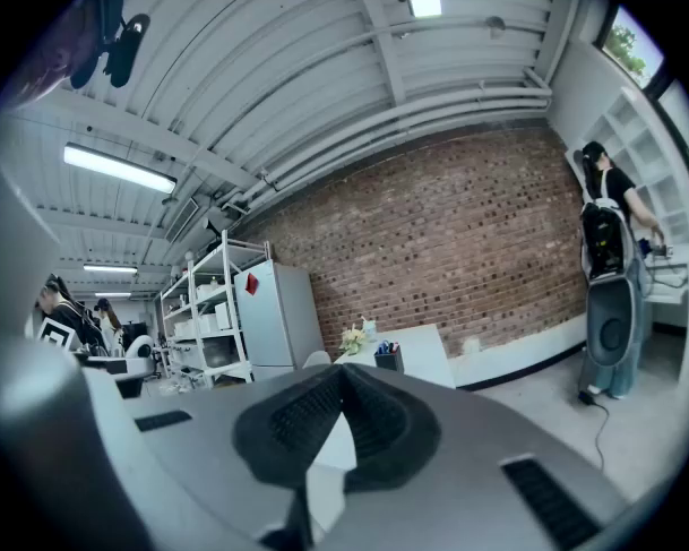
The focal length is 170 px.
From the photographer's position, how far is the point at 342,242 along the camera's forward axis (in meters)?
1.741

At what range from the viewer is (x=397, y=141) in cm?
153.7

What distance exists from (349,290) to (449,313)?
0.961 metres

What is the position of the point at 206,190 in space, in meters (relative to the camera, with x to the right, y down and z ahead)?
(-1.894, -1.170, 1.827)

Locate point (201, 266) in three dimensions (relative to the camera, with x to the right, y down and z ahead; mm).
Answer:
(-1735, -112, 1725)

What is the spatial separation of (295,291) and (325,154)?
1426 millimetres

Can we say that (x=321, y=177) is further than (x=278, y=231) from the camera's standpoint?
No

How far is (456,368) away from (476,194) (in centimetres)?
161.3

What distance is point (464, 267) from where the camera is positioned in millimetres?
1307

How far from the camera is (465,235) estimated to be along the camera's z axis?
4.305 feet

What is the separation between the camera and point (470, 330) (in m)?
1.253

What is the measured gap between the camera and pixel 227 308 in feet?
4.925

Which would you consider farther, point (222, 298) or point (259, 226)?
point (259, 226)

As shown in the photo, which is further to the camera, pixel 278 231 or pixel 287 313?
pixel 278 231

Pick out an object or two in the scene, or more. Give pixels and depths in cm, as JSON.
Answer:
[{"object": "holder", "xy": [389, 358], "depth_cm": 59.2}]

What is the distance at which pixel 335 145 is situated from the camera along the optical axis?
1505mm

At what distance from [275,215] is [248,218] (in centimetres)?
58.0

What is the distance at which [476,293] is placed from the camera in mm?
1255
